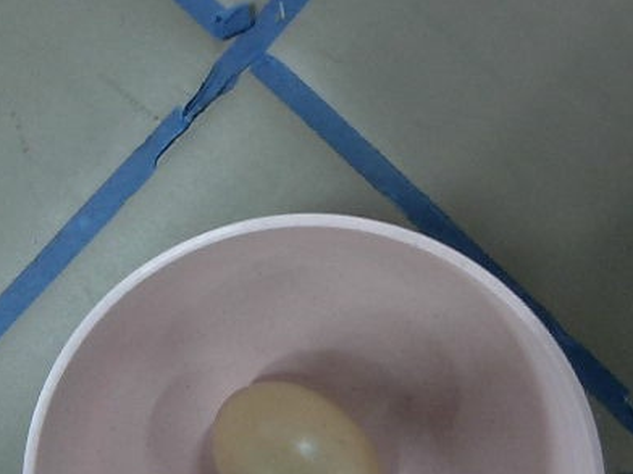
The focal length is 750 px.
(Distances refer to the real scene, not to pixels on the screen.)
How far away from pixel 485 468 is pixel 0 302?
0.169 m

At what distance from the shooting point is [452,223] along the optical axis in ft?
0.810

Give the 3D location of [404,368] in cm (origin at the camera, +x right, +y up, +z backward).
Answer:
(2.9, -4.3, -24.4)

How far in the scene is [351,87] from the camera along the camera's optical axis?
245 millimetres

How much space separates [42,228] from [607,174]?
7.43 inches

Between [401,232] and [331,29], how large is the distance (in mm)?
89

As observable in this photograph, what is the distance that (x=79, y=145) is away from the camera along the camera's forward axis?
250 millimetres

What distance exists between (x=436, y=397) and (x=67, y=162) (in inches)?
5.70

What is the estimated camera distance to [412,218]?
24.8cm

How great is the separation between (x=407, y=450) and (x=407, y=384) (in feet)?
0.074

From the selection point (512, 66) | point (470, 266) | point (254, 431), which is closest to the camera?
point (470, 266)

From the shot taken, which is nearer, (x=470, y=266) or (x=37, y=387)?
(x=470, y=266)

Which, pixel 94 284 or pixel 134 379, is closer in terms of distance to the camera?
pixel 134 379

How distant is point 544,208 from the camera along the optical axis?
245 mm

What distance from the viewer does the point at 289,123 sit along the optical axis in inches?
9.71

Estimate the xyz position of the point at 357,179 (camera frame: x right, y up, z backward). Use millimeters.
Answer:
(14, 19, -247)

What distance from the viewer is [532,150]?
0.244 meters

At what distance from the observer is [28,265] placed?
10.04 inches

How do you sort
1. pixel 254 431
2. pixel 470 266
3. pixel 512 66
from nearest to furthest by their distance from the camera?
pixel 470 266 → pixel 254 431 → pixel 512 66

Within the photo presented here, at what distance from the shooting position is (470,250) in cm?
24.7

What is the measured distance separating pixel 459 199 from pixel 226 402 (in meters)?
0.100

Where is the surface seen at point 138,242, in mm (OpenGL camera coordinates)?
(-60, -2, -253)

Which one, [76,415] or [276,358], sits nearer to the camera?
[76,415]
